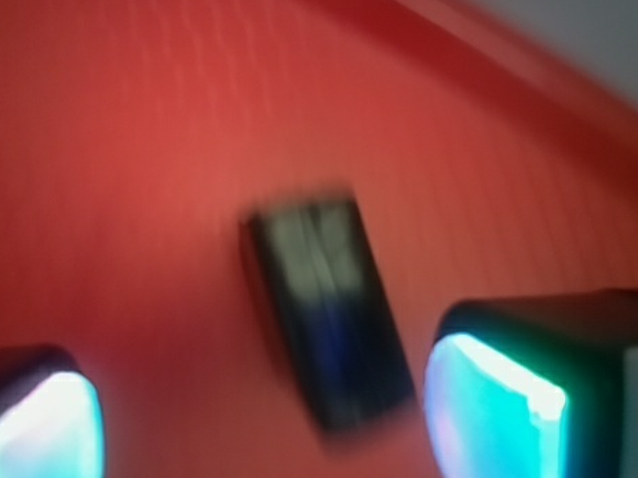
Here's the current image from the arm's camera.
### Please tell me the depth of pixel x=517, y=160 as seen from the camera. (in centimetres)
Roughly 14.4 cm

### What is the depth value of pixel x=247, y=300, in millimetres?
Roughly 129 mm

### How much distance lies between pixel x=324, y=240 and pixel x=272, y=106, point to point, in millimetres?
Roughly 45 mm

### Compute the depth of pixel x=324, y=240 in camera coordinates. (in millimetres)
Roughly 116 mm

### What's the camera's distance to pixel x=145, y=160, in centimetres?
Roughly 12.5 cm

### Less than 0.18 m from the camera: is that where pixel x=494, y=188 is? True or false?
True

